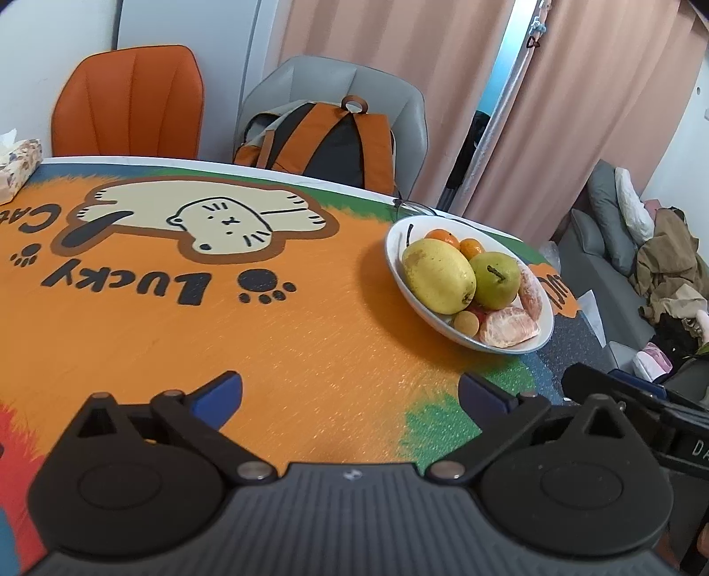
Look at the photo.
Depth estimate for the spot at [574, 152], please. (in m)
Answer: 1.425 m
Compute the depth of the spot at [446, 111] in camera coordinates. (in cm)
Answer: 132.6 cm
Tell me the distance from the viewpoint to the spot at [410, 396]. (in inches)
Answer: 9.8 in
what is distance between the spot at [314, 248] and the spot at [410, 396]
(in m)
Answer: 0.186 m
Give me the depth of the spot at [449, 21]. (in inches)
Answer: 39.7 in
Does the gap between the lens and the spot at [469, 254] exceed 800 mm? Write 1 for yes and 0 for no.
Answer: 0
